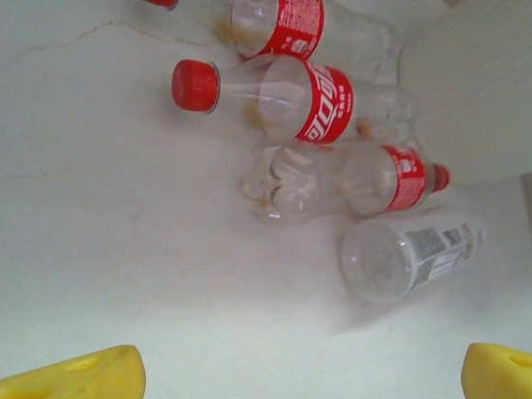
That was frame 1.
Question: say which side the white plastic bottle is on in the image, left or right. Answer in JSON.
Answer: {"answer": "right"}

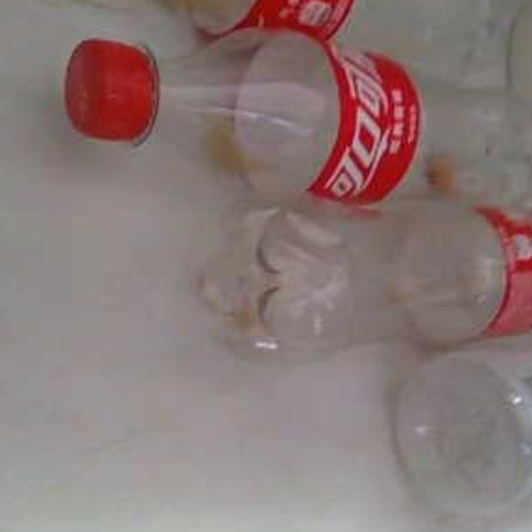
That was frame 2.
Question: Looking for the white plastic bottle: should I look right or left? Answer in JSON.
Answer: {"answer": "right"}

